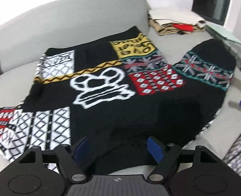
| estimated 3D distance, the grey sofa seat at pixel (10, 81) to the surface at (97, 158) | 0.491 metres. |
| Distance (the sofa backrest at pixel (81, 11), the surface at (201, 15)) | 0.787 metres. |
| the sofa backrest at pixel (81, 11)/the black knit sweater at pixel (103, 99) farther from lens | The sofa backrest. |
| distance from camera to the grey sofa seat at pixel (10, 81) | 0.410 metres. |
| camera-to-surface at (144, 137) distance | 0.228 metres. |
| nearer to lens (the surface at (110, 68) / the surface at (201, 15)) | The surface at (110, 68). |
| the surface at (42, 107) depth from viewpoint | 0.293 metres. |
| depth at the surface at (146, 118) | 0.256 metres. |
